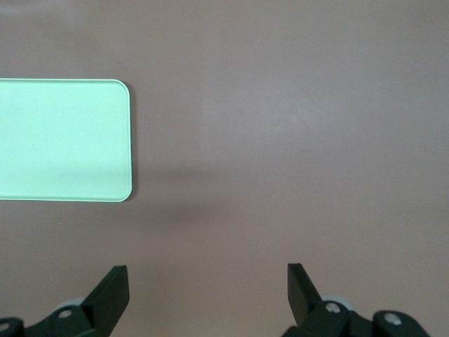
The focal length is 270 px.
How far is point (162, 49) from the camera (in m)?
0.568
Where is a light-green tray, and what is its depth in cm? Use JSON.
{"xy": [66, 128], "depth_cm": 59.3}
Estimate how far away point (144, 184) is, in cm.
60.7
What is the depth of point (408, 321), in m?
0.093
